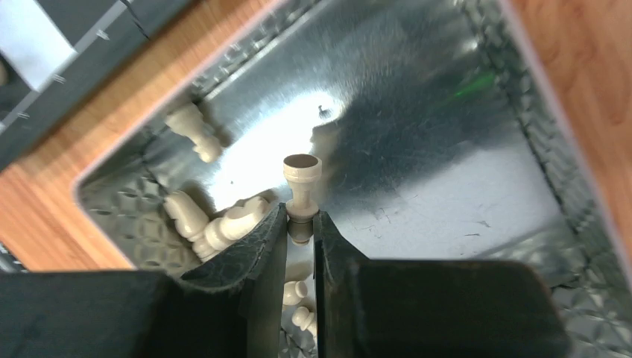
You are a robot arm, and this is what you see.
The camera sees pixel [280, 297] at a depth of 11.4 centimeters.
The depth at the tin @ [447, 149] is 14.2 centimeters.
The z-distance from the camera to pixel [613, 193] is 13.6 centimeters.
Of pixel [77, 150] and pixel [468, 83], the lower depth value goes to pixel [468, 83].
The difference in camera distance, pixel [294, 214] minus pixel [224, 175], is -3.7 centimeters.
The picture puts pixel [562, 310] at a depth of 14.6 centimeters.
